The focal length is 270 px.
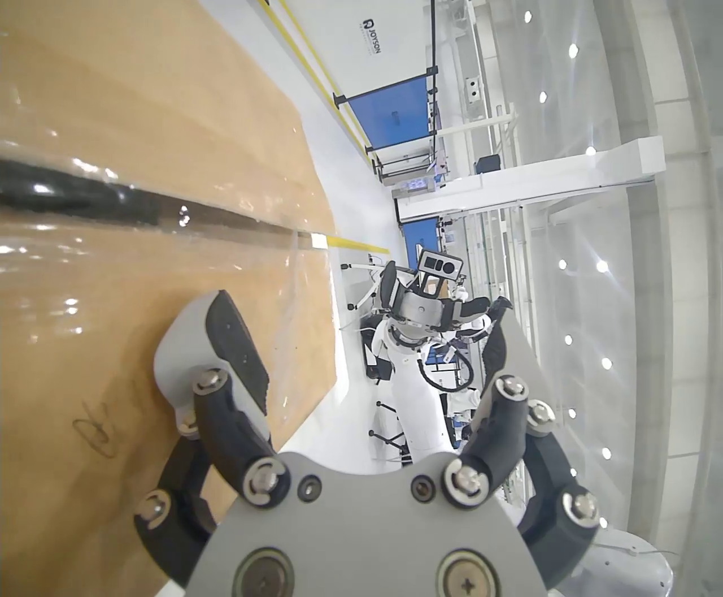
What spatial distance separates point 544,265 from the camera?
7407mm

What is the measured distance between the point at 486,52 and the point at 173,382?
9.05 m

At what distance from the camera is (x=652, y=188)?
203.21 inches

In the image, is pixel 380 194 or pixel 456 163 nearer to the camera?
pixel 380 194

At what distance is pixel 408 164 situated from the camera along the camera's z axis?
15.413ft

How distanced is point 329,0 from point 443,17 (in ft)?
21.22

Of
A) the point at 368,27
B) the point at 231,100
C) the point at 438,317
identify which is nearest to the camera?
the point at 231,100

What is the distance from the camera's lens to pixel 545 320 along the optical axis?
7.58 metres

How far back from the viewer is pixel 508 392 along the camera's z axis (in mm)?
78

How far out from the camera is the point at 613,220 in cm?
600.1

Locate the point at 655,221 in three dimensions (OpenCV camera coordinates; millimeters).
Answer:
(6041, -1612, 5229)

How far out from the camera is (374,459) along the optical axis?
2.72 metres

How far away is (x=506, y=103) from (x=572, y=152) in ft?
6.50

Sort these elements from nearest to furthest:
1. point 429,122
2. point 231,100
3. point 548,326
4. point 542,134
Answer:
point 231,100
point 429,122
point 542,134
point 548,326

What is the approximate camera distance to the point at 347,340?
8.485 ft

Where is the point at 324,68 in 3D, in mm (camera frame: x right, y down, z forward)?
(-408, -2108, 2387)

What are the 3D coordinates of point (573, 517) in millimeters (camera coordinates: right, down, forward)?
(50, 54, 61)

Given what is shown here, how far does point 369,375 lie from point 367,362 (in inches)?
5.76

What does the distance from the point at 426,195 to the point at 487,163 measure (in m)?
1.51

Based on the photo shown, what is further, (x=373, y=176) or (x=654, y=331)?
(x=654, y=331)

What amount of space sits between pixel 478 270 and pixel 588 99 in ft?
15.31

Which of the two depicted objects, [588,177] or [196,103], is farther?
[588,177]

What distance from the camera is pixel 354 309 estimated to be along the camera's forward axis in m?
2.77
